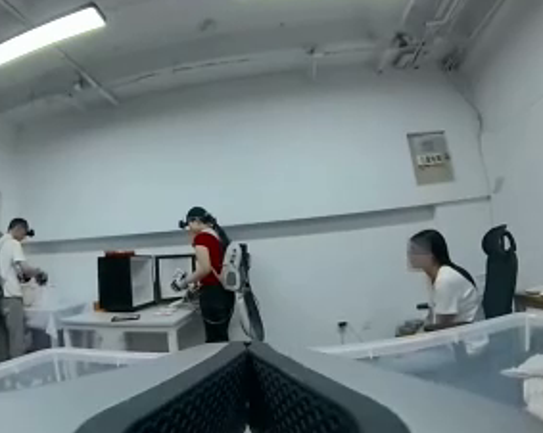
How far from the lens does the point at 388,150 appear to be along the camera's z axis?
110.35 inches

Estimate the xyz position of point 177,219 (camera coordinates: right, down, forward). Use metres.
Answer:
(-0.953, 0.036, 2.849)

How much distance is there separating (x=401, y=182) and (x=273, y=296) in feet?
5.548

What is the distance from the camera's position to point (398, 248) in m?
2.775

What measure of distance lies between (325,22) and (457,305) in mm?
2664

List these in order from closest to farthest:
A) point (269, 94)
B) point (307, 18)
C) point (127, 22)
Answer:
point (127, 22) → point (307, 18) → point (269, 94)

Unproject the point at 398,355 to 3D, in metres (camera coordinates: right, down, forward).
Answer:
(0.145, 0.158, 0.304)

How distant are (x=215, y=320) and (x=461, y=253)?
2466mm

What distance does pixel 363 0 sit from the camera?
2255 mm

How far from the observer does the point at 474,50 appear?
8.183ft

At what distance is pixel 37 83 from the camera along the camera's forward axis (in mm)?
2552

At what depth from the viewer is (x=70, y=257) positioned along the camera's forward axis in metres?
2.890

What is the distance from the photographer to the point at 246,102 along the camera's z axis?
2909mm

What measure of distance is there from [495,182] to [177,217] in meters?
3.307

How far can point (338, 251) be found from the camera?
2.807m

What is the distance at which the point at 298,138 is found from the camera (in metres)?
2.855

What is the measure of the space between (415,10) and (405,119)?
43.24 inches

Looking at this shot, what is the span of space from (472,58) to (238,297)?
11.249ft

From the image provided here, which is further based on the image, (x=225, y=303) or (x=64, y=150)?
(x=64, y=150)

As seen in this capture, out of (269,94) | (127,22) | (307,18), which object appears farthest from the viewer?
(269,94)

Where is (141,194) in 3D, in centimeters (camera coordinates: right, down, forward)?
(-137.8, -22.4, 288.0)

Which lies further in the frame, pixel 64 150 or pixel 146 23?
pixel 64 150
